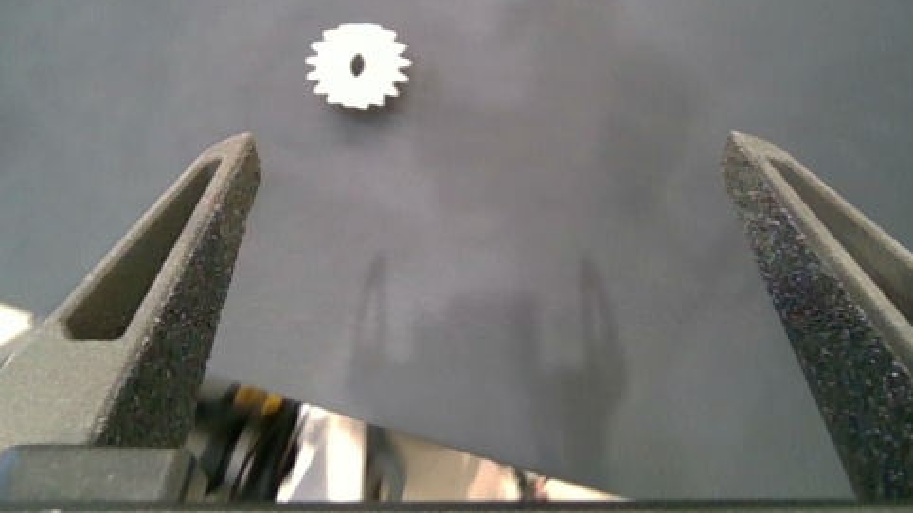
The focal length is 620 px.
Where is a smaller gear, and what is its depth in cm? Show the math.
Pixel: (358, 63)
Edge pixels: (311, 54), (405, 75)
Span in pixels = √((405 - 311)² + (75 - 54)²) = 96 px
Actual span ≈ 4.6 cm
Distance from the camera = focal length · actual span / span in pixels = 620 · 4.6 / 96 = 29.7 cm
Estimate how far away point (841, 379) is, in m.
0.087
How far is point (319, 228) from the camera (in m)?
0.305
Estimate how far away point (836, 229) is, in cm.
9.9
